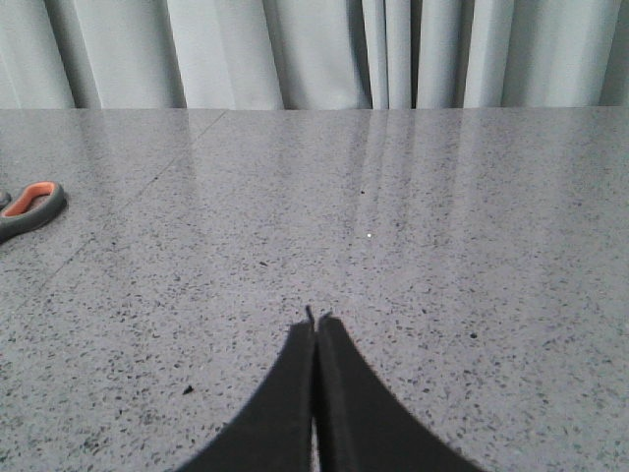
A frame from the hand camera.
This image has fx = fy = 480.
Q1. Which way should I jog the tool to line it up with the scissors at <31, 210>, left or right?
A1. left

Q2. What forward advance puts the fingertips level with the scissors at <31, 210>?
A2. 0.230 m

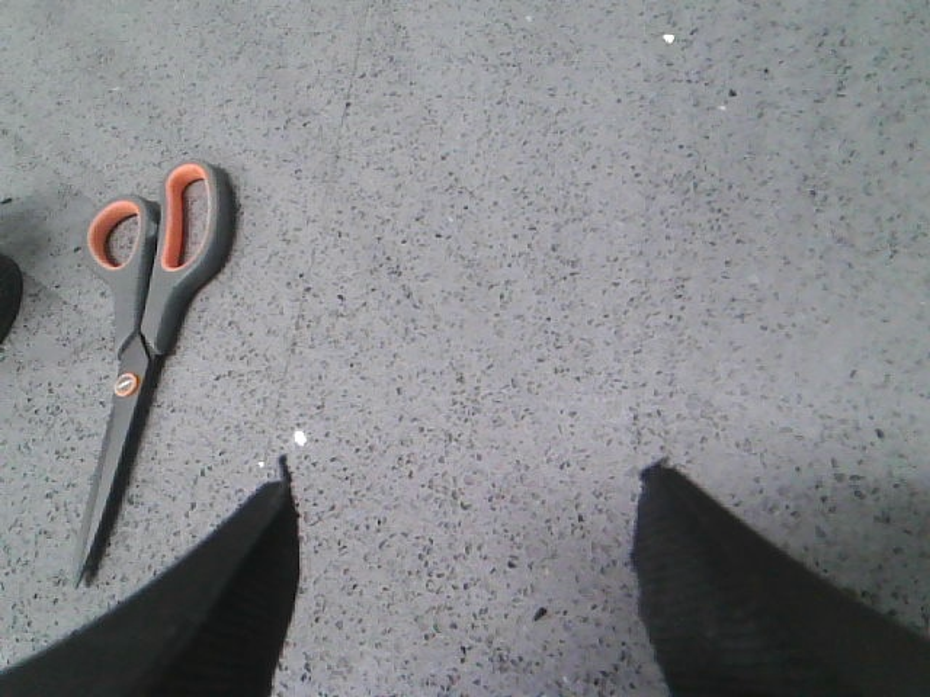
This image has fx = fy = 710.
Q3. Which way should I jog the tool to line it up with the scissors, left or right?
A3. left

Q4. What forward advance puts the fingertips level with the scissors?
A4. 0.215 m

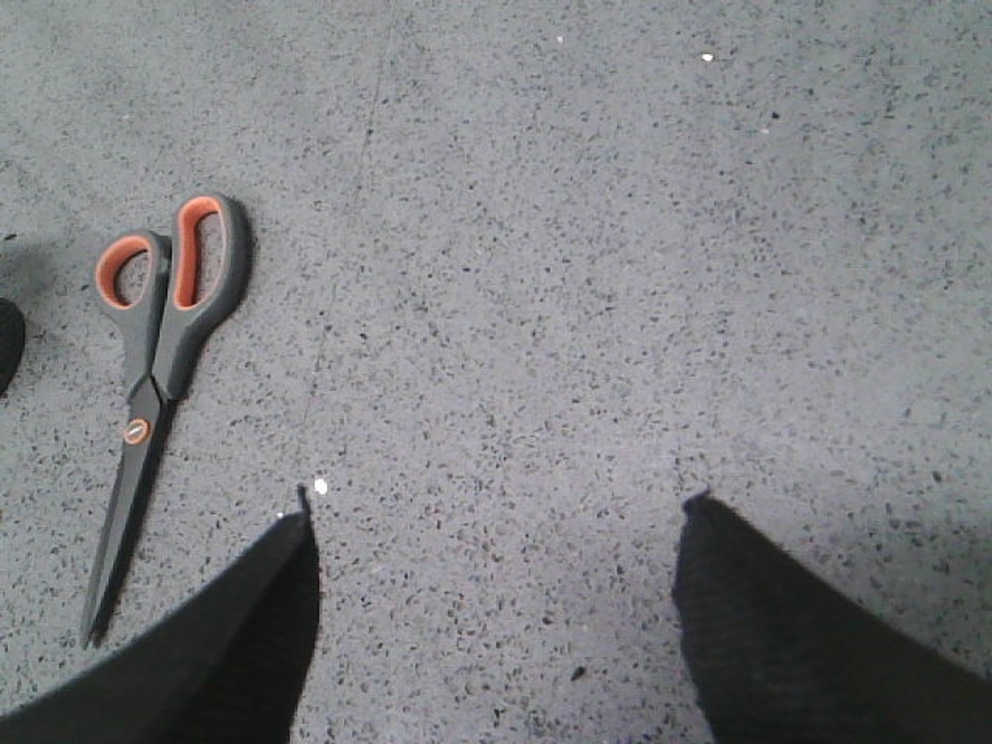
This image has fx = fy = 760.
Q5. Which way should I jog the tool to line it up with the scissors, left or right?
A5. left

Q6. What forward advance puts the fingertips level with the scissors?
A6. 0.214 m

